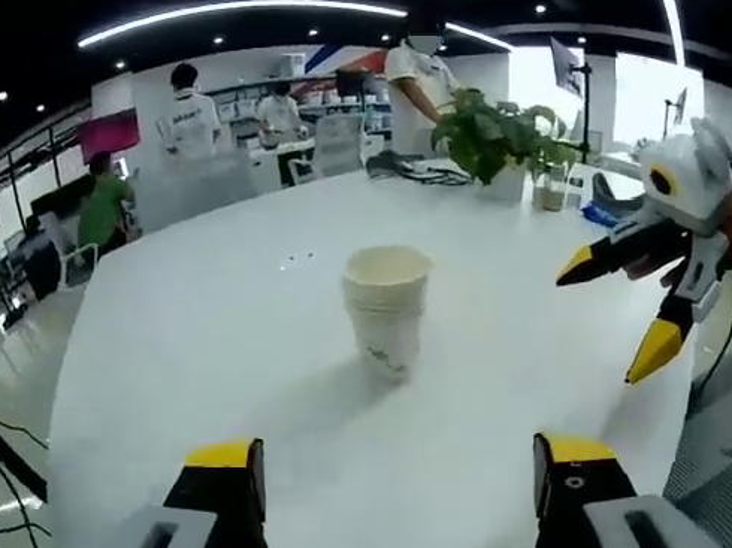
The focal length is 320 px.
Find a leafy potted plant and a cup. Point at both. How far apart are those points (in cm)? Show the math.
Leafy potted plant: pixel (502, 141), depth ≈ 69.2 cm
Cup: pixel (390, 345), depth ≈ 27.5 cm
Offset in the image plane ≈ 50.4 cm
Depth offset = 69.2 - 27.5 = 41.7 cm
Total distance = sqrt(offset in the image plane^2 + depth offset^2) = sqrt(50.4^2 + 41.7^2) = 65.4 cm
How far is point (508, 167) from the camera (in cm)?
77.3
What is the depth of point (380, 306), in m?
0.25
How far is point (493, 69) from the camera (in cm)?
459.1
